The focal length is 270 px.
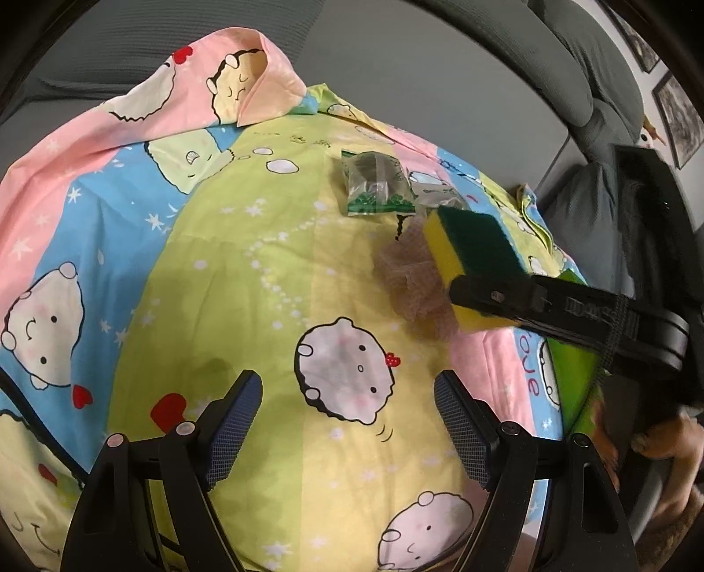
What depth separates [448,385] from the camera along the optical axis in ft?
0.317

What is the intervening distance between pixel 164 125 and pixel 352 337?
0.965 feet

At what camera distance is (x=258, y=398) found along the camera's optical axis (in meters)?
0.106

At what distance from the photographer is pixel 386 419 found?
0.165 m

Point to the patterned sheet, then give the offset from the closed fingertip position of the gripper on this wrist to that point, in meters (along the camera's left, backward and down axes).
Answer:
(264, 273), offset (0.060, -0.056, -0.054)

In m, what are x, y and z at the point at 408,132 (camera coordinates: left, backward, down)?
(-0.128, -0.498, -0.364)

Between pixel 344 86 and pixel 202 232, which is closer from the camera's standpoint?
pixel 202 232

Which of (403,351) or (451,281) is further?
(403,351)

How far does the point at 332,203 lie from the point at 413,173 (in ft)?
0.682

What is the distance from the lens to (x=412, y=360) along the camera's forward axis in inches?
7.85

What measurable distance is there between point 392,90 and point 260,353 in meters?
0.567

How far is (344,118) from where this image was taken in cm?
46.3

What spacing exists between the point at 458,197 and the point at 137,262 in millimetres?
307

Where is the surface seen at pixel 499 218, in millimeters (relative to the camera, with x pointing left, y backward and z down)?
(-294, -456, -162)

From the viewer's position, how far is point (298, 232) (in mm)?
221

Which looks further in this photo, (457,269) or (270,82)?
(270,82)

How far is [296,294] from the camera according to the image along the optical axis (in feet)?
0.618

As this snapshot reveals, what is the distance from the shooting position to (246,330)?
160 mm
